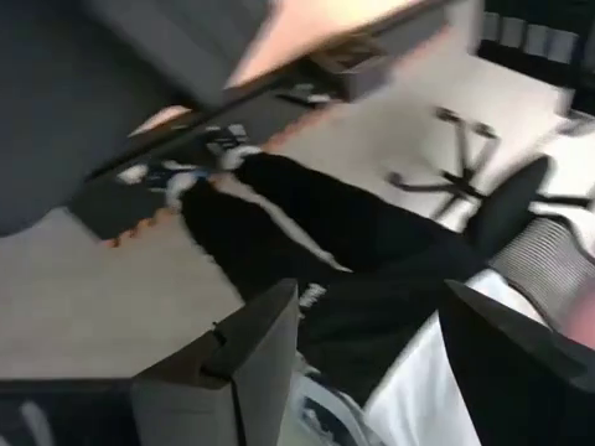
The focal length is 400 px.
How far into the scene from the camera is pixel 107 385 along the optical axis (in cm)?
3.6

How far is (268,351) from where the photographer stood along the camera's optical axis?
0.074 metres

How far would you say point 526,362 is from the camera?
6.3cm

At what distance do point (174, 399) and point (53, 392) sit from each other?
0.034 feet

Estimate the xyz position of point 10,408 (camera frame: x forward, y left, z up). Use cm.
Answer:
(3.7, 2.5, -1.6)

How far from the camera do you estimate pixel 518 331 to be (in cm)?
7.0

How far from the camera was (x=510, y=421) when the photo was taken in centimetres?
6.8

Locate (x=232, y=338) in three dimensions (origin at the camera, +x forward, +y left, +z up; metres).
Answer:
(0.071, 0.011, -0.020)

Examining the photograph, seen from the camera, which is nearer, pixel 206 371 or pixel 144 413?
pixel 144 413

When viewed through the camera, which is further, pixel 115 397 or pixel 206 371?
pixel 206 371

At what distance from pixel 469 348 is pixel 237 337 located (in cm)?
4.9

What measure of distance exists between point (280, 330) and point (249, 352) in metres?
0.017

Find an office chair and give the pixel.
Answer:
(479,186)

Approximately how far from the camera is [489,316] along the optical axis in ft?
0.254

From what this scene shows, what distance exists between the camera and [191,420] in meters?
0.045

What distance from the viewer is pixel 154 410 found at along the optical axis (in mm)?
37

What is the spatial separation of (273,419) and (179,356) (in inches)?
1.05
